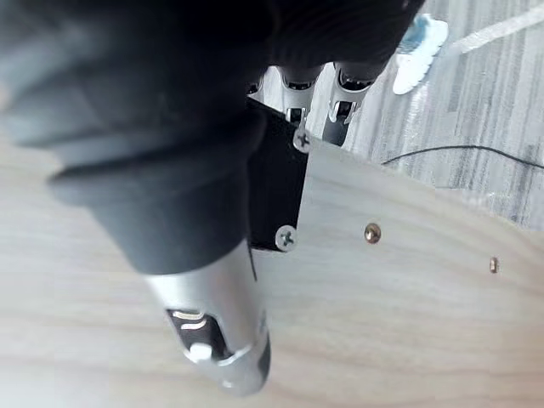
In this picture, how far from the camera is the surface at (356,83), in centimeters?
12.4
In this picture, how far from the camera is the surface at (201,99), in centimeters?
4.8
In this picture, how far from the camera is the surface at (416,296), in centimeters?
12.7
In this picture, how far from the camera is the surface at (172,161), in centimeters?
4.8
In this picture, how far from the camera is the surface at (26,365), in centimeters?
7.6
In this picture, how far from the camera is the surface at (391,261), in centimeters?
12.2
